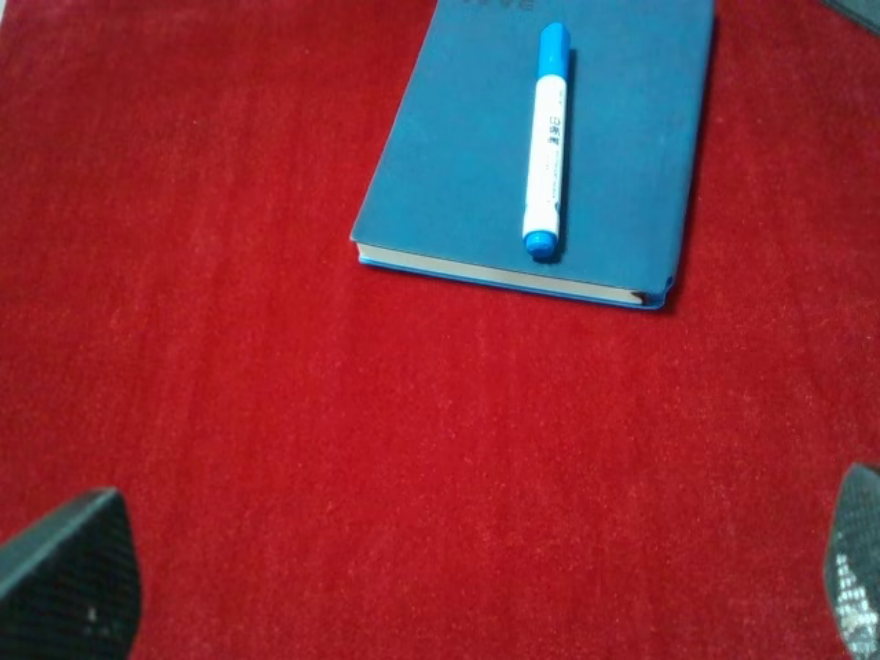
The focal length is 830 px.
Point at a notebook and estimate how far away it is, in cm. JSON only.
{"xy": [444, 202], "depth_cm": 41.6}
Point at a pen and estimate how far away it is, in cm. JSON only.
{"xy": [552, 88], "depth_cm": 42.9}
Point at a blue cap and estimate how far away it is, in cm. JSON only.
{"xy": [554, 37], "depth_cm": 44.4}
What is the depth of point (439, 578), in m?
0.339
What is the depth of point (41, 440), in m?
0.389
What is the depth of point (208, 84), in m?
0.500
